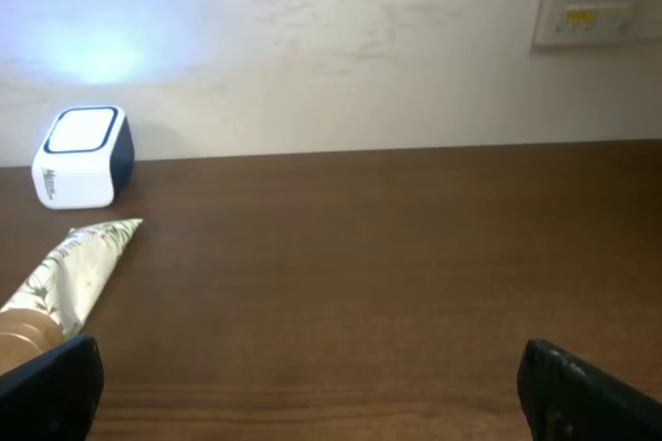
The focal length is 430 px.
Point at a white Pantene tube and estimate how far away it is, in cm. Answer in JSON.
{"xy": [44, 313], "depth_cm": 29.8}
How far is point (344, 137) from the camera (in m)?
0.628
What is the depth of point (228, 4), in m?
0.532
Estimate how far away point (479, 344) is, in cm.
31.3
